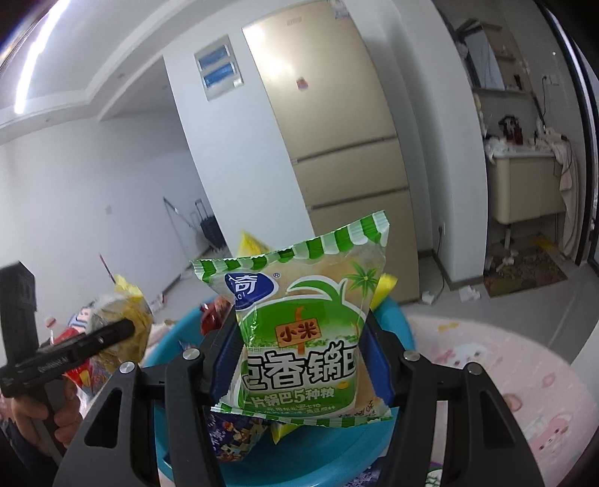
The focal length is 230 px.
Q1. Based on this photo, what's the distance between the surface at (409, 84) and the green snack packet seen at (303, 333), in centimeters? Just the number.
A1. 155.5

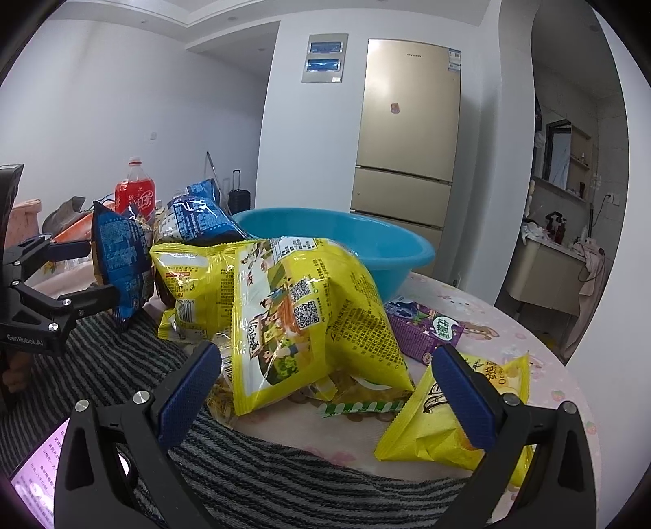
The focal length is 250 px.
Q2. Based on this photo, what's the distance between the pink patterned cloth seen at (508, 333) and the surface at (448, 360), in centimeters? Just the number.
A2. 36.7

